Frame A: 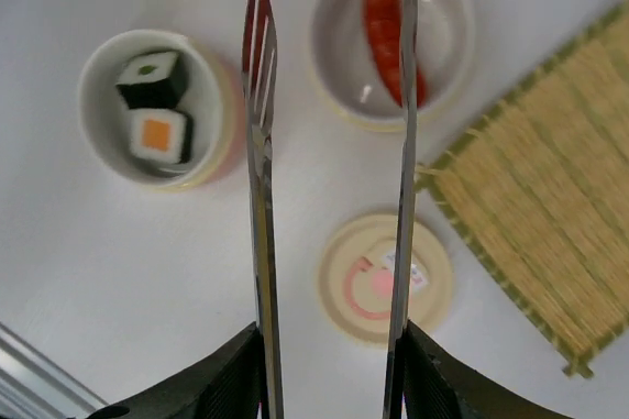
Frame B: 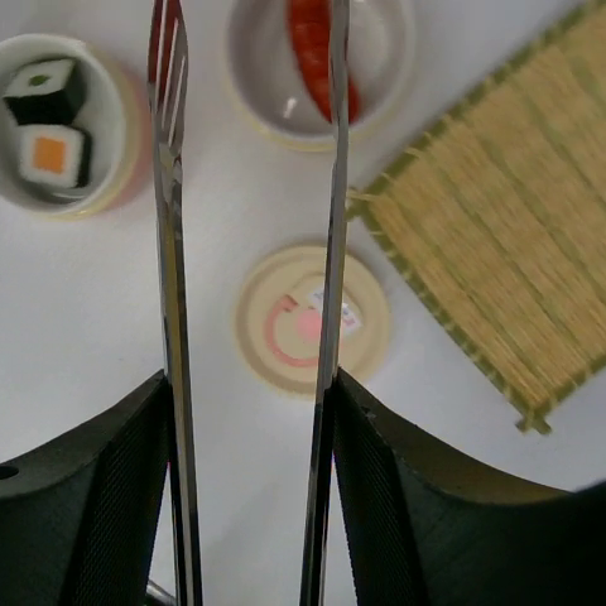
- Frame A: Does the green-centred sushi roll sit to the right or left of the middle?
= left
